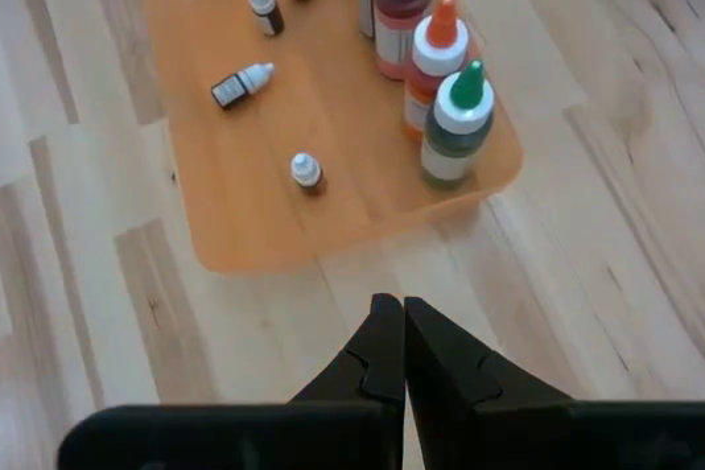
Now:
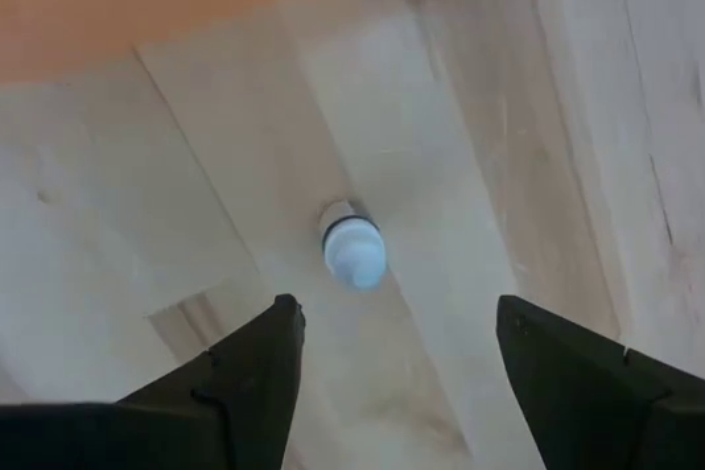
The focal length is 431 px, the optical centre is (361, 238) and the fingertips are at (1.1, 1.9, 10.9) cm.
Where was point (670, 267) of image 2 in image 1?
[629, 390]
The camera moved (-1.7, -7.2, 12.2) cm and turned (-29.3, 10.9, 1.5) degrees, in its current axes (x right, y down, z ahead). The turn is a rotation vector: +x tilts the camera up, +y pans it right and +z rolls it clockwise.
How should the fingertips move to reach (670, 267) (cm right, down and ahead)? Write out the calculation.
In image 1: (629, 390)
Lens distortion: small
Without the rotation = (629, 390) rotated by (29.3, -10.9, -1.5) degrees = (519, 154)
Disparity in x = 519 - 670 = -151 px
Pixels from centre = 519 - 361 = 158 px
Depth = (focal length × move right - pixels from centre × move ahead) / disparity = (431 × (-1.7) - 158 × 12.2) / (-151) = (-732.7 - 1927.6) / (-151) = -2660.3 / (-151) = 17.6 cm
Right of the camera ≈ 12.8 cm
Down from the camera ≈ 1.2 cm
Offset = (right, down, depth) - fingertips = (12.8, 1.2, 17.6) - (1.1, 1.9, 10.9) = (11.7, -0.7, 6.7) cm
If I closed now, would that point be between the fingertips? no
